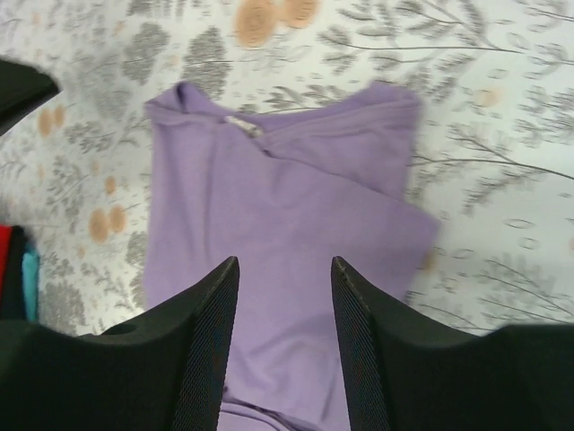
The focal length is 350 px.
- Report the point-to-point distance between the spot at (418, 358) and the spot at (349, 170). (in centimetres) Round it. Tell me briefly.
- It's about 19 cm.
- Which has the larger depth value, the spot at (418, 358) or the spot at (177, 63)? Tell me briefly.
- The spot at (177, 63) is deeper.
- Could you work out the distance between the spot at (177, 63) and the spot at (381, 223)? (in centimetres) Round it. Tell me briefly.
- I get 24 cm.
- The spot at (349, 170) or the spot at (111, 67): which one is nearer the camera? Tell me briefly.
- The spot at (349, 170), it seems.
